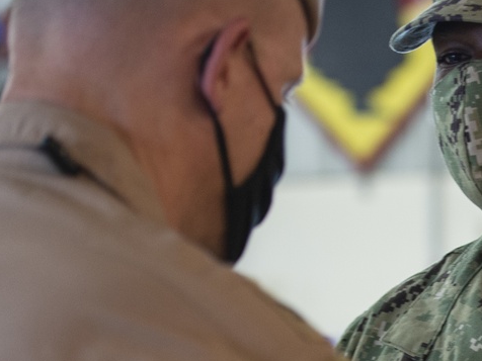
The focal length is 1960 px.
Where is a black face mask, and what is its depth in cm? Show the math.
Position in the image: (257, 181)
Edge pixels: (235, 262), (249, 43)
Apparent size = sqrt((249 - 235)^2 + (262 - 43)^2) = 219 px
Physical size: about 12.9 cm
Distance from the camera = focal length * physical size / apparent size = 1960 * 12.9 / 219 = 115.5 cm
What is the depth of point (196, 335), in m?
1.01
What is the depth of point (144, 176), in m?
1.08
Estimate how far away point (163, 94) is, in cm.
108.4
